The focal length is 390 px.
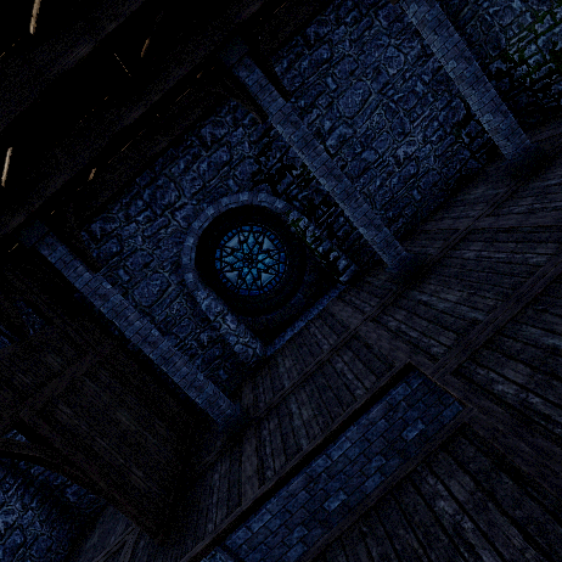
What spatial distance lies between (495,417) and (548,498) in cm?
90

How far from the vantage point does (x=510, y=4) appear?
8.50 metres

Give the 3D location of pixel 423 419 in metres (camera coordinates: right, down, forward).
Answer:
(2.04, 1.97, 5.40)

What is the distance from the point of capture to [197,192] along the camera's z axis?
32.3 ft

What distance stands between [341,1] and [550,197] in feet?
23.1

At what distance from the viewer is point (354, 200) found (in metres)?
7.42

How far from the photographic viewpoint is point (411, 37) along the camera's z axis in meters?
9.90

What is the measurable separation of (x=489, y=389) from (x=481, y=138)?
344 inches

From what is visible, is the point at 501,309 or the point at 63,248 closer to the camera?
the point at 501,309

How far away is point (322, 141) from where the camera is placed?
9.98m

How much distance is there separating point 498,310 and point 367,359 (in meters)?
2.22

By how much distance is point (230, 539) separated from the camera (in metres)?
5.32

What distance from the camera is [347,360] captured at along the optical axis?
22.5 feet

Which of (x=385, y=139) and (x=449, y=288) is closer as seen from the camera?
(x=449, y=288)

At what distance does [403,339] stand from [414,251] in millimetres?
3483

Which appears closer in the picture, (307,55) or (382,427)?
(382,427)

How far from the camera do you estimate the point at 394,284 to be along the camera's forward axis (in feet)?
26.7

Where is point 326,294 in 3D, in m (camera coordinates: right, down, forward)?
(1.33, 0.42, 11.17)

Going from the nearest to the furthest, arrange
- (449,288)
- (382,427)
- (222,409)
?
(382,427) < (449,288) < (222,409)

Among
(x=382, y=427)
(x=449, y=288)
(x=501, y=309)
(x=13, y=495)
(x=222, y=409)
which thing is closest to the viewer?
(x=501, y=309)

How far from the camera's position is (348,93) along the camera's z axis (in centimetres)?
991

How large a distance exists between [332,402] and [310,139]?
4.66 metres

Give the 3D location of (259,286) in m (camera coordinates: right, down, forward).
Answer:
(-0.60, 0.17, 11.37)
